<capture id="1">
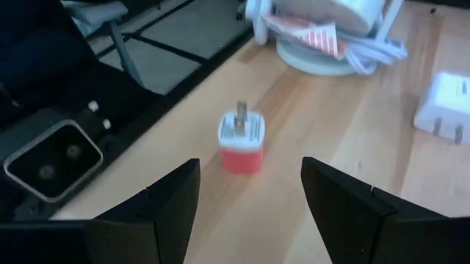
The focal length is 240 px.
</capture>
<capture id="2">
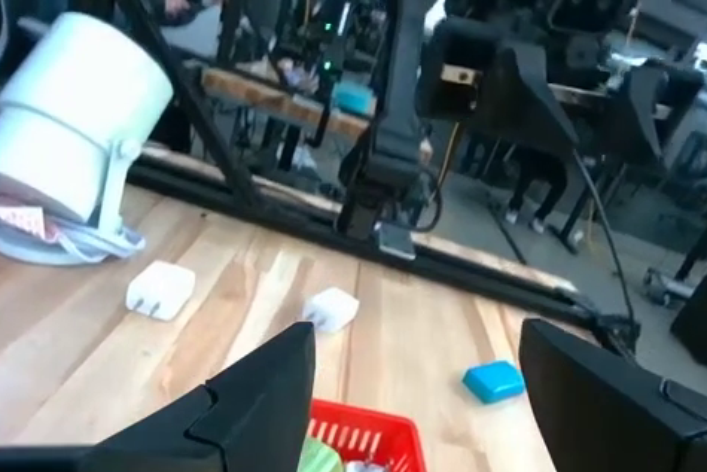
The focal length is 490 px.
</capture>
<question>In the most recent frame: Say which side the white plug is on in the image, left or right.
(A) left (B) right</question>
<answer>A</answer>
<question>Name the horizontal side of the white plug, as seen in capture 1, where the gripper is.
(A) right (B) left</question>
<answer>B</answer>
